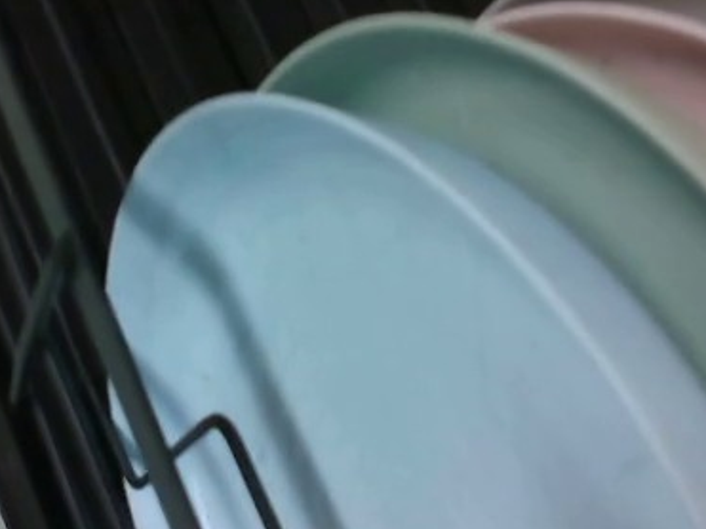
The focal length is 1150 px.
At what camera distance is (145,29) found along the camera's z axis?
372 mm

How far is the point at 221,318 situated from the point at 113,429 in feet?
0.190

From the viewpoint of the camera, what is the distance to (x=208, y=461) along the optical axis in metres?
0.287

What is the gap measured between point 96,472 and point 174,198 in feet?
0.309

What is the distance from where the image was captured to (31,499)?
29.4cm

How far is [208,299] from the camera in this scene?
0.262 m

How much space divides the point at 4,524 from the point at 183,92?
0.147 meters

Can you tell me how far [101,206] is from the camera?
1.113 feet

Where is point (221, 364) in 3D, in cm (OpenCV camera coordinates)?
(-3.1, 2.4, 26.9)

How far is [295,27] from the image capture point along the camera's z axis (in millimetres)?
399

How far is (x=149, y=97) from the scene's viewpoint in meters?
0.363

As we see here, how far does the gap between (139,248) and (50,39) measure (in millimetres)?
128

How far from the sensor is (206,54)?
0.377m

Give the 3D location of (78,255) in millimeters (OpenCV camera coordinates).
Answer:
(-49, -2, 203)

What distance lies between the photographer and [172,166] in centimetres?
22.9

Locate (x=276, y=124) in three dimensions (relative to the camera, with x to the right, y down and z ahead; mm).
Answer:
(-13, -24, 201)
